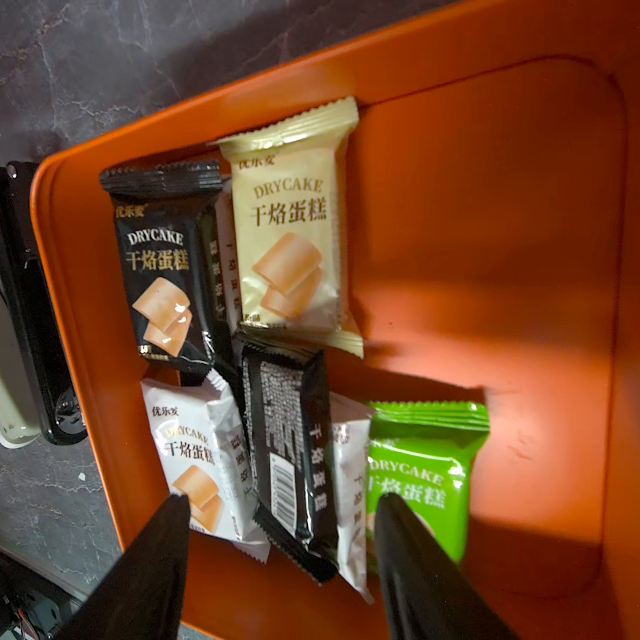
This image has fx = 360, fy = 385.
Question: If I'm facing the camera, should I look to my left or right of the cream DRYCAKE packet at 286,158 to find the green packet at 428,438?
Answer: Left.

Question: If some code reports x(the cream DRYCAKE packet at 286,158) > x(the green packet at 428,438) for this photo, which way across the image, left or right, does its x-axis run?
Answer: Left.

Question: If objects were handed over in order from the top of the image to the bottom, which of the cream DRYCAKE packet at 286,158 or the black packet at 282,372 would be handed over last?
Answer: The black packet.

